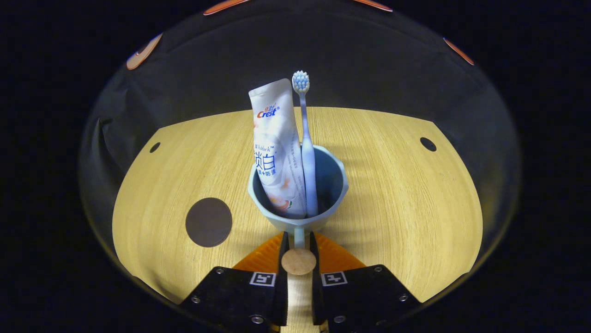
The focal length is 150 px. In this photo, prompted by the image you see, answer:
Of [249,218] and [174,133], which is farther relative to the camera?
[174,133]

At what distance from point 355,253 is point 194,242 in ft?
0.809

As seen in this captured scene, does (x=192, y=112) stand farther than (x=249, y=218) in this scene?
Yes

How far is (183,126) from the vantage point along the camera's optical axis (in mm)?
388

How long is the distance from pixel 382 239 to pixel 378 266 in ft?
0.449

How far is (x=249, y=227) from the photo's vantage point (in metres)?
0.192

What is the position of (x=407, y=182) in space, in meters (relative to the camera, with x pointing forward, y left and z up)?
(0.222, -0.208, -0.027)

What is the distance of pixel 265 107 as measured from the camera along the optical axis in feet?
0.276

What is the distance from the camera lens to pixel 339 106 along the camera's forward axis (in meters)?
0.386

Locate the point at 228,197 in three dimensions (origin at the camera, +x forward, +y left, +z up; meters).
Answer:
(0.224, 0.114, -0.051)

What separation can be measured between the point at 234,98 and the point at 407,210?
0.508 meters

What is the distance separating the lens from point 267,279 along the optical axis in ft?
0.193

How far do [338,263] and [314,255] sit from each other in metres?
0.018

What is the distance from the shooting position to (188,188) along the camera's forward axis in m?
0.237

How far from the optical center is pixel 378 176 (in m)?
0.237

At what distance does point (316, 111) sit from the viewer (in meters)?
0.379

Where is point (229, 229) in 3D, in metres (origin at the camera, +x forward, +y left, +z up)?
(0.188, 0.101, -0.100)

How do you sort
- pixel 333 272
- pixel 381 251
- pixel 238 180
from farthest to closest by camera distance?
pixel 238 180 > pixel 381 251 > pixel 333 272

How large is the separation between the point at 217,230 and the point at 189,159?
216 millimetres

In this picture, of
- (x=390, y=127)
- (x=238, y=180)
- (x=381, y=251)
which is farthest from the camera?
(x=390, y=127)

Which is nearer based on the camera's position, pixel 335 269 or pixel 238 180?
pixel 335 269

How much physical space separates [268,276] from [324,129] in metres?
0.327

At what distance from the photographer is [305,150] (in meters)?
0.121
